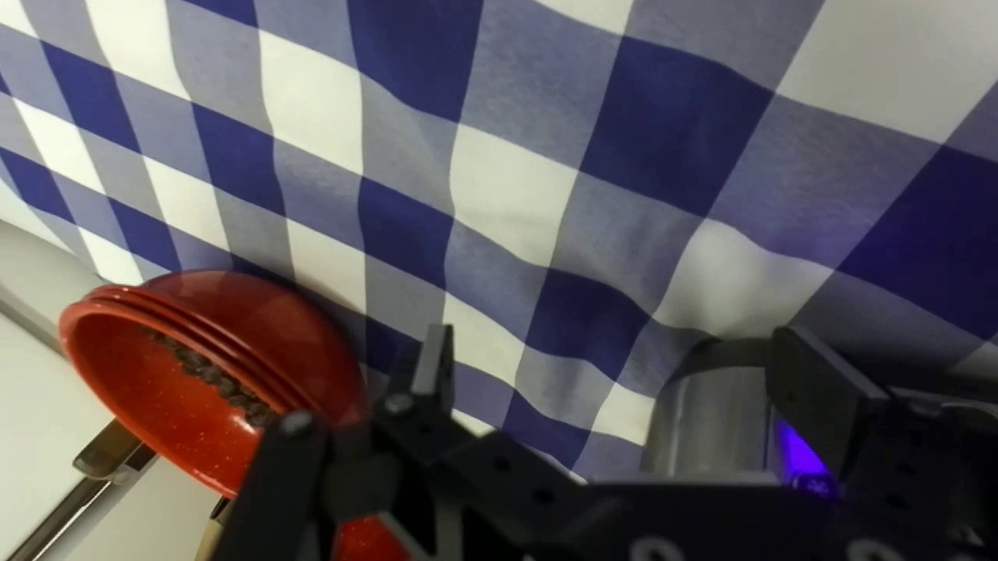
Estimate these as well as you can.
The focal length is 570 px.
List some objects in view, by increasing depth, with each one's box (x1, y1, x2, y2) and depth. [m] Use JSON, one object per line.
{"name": "blue white checkered cloth", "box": [0, 0, 998, 478], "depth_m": 0.186}
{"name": "red bowl", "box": [84, 285, 319, 411], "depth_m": 0.230}
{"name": "red bowl", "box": [126, 270, 366, 425], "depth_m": 0.257}
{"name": "red bowl", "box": [60, 301, 292, 497], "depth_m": 0.342}

